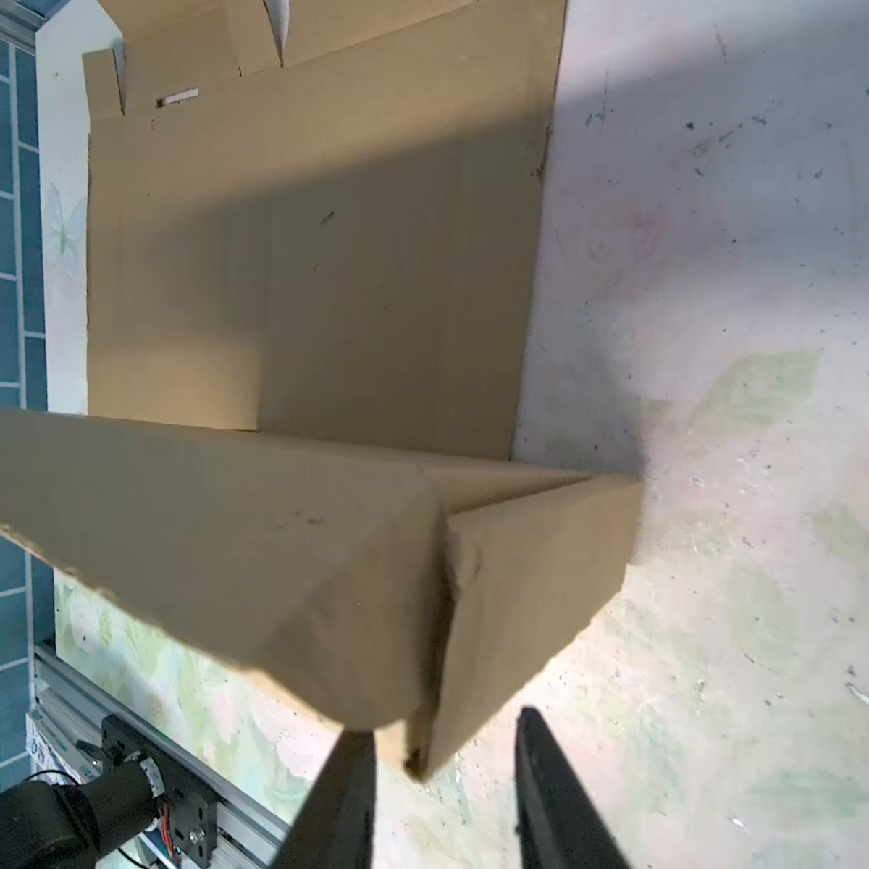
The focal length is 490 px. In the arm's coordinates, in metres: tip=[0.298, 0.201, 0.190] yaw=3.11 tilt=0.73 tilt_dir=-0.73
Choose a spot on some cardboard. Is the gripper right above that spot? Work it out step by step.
Cardboard: at (317, 206)
Spot straight below the gripper: (447, 722)
Offset right in the picture ≈ -0.206 m
Offset up in the picture ≈ 0.206 m
Picture right, in the arm's axes = (cos(yaw), sin(yaw)) = (cos(3.11), sin(3.11)) = (-1.000, 0.032)
Picture up, in the arm's axes = (-sin(yaw), cos(yaw)) = (-0.032, -1.000)
Move = offset right × picture right + offset up × picture up = -0.206 × (-1.000, 0.032) + 0.206 × (-0.032, -1.000) = (0.199, -0.213) m
Target = tip + move = (0.298, 0.201) + (0.199, -0.213) = (0.497, -0.012) m
Distance to move = √(0.199² + (-0.213)²) = 0.291 m
Lined up (within 0.02 m)? 0.291 ≥ 0.02, so no
